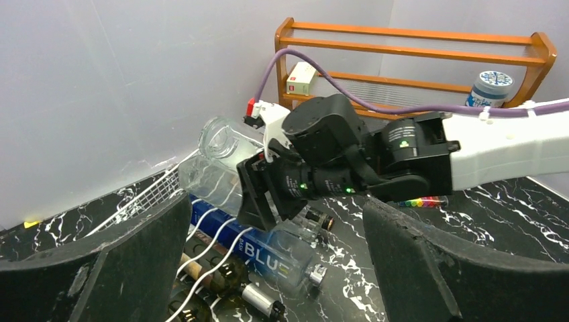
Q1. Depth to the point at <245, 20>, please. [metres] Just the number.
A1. 0.680

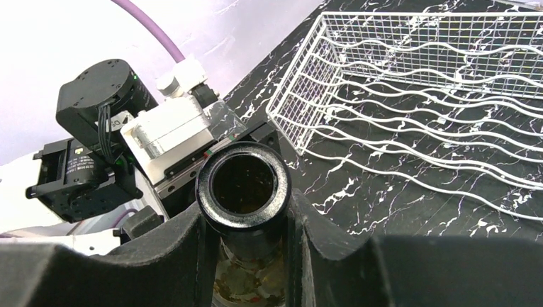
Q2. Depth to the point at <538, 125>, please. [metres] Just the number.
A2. 0.431

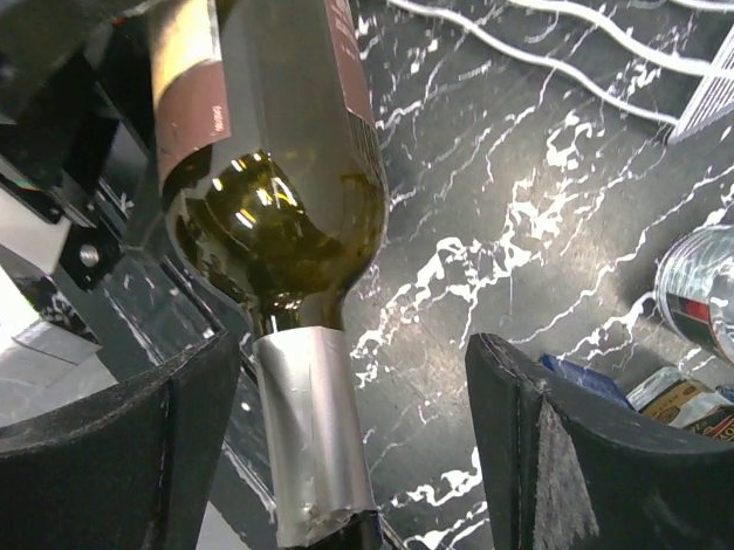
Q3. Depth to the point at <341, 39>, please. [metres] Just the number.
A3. 0.166

